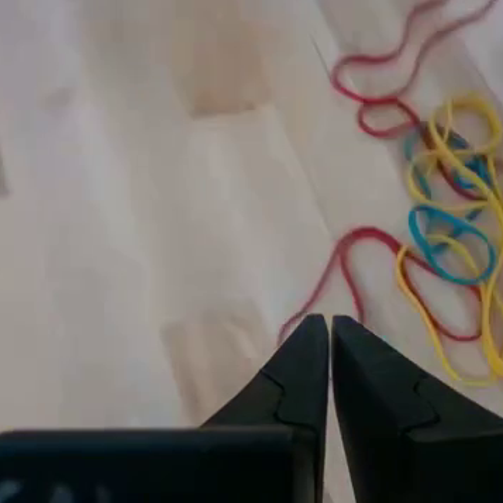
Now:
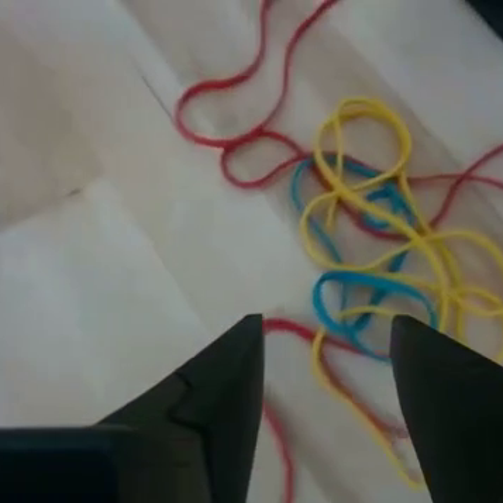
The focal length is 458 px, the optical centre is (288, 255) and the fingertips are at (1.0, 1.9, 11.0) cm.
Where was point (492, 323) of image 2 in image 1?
out of view
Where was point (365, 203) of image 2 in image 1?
[459, 165]
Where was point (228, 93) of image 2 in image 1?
[373, 67]
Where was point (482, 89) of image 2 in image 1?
out of view
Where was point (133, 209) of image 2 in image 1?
[289, 128]
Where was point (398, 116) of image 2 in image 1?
[495, 114]
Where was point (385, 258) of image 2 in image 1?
[466, 207]
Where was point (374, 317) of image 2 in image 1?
[448, 247]
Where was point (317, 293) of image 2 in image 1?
[411, 216]
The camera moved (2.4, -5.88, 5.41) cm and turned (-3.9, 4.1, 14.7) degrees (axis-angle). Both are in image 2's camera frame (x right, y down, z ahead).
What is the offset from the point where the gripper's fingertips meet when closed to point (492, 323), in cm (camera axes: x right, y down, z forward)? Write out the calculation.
Match in image 1: out of view, so can't triangulate
Depth by eye ≈ 17.6 cm
Right of the camera = (x - centre x) * depth / focal length = (492 - 288) * 17.6 / 458 = 7.8 cm
Down from the camera = (y - centre y) * depth / focal length = (323 - 255) * 17.6 / 458 = 2.6 cm
Offset = (right, down, depth) - fingertips = (7.8, 2.6, 17.6) - (1.0, 1.9, 11.0) = (6.8, 0.7, 6.6) cm
Would the fingertips close on that exact spot? no
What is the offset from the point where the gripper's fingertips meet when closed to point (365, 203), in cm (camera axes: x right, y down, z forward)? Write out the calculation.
Match in image 1: (459, 165)
Lens distortion: small
With the camera's turn undone = (459, 165) rotated by (3.9, -4.1, -14.7) degrees = (394, 98)
Parallax in y = 98 - 203 = -105 px
Pixels from centre = 98 - 255 = -157 px
Depth = (focal length * move down - pixels from centre * move ahead) / parallax = (458 * (-5.88) - (-157) * 5.41) / (-105) = (-2693.04 - (-849.37)) / (-105) = -1843.67 / (-105) = 17.6 cm
Right of the camera = (x - centre x) * depth / focal length = (365 - 288) * 17.6 / 458 = 3.0 cm
Down from the camera = (y - centre y) * depth / focal length = (203 - 255) * 17.6 / 458 = -2.0 cm
Offset = (right, down, depth) - fingertips = (3.0, -2.0, 17.6) - (1.0, 1.9, 11.0) = (2.0, -3.9, 6.6) cm
Would the fingertips close on that exact spot? no
